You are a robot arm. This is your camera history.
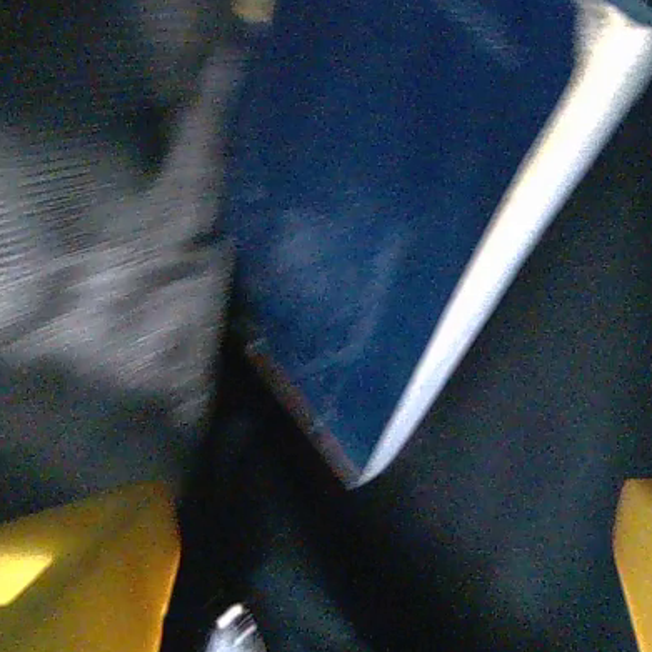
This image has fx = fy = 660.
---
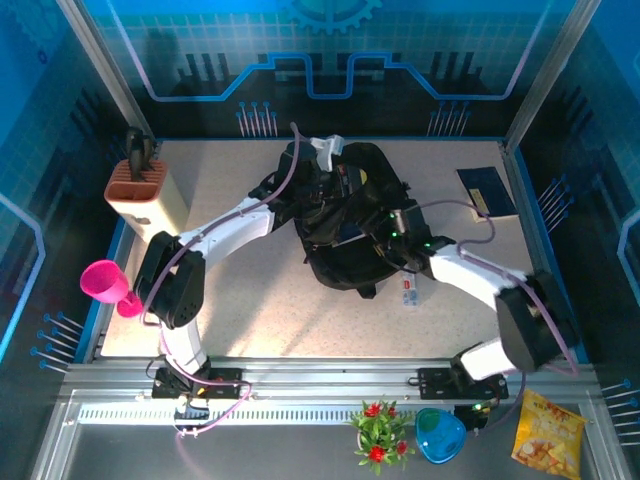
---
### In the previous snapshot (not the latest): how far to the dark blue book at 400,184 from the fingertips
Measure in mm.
about 64 mm

